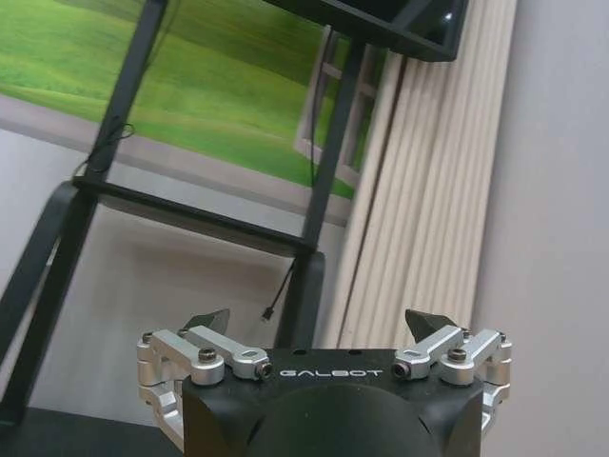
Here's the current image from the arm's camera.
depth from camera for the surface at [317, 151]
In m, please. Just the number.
1.090
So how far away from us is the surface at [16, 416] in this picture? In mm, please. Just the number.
757
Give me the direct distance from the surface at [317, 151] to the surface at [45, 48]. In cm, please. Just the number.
76.9
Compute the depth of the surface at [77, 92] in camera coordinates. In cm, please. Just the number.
97.2
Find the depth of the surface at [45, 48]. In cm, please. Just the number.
96.6
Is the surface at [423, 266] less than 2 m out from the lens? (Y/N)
Y
